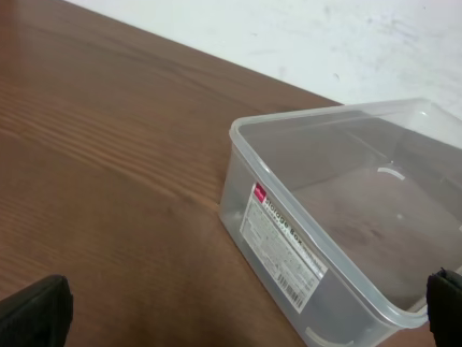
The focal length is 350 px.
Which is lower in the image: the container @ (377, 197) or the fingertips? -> the fingertips
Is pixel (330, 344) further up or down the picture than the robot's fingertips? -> down
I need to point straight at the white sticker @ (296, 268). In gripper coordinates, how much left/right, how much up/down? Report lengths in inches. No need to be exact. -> right 1 inch, then down 4 inches
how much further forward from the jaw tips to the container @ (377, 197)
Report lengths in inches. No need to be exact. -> about 12 inches
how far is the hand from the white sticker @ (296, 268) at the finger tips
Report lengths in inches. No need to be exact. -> about 6 inches
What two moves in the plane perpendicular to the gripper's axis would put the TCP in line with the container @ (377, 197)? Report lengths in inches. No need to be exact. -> right 6 inches, then down 6 inches
